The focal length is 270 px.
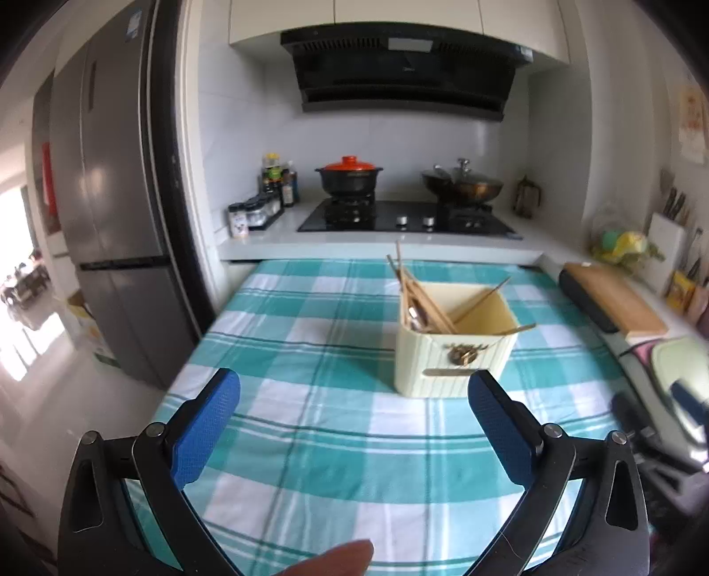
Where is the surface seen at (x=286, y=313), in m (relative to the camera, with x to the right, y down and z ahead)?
(-0.139, 0.044, 0.575)

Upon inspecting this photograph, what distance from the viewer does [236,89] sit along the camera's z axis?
744mm

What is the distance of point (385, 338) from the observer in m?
0.499

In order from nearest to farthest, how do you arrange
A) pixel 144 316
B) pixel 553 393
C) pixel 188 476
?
pixel 188 476
pixel 553 393
pixel 144 316

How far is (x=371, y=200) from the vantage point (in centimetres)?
99.8

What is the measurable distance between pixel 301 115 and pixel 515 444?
4.423ft

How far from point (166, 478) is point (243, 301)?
23.91 inches

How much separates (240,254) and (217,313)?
0.728ft

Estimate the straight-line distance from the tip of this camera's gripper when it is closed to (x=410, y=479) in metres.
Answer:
0.247

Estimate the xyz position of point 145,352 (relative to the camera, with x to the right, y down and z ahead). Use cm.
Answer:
(-101.5, 29.2, 104.3)

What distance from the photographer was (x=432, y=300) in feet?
1.393

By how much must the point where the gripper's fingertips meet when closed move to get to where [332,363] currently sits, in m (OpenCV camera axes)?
(-0.032, 0.083, 0.319)

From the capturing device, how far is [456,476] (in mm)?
265

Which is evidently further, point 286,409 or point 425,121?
point 425,121

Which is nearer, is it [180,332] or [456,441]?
[456,441]

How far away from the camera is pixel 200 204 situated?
67.4 centimetres

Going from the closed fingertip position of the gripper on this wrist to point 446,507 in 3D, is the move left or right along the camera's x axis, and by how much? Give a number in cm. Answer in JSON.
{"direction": "right", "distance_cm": 10.9}

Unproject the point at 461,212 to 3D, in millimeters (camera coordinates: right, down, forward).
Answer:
(393, -294, 906)

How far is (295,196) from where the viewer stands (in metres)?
1.184

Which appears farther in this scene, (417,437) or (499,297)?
(499,297)

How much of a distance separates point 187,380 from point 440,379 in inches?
16.41

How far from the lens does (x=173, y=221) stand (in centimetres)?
67.7

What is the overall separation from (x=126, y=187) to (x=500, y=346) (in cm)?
107.9

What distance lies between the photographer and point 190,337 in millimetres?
928

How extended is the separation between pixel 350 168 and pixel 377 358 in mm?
686

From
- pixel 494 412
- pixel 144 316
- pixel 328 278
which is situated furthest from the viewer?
pixel 144 316

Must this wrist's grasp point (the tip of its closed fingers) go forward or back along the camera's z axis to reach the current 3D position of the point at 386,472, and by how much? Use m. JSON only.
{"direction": "forward", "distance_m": 0.151}
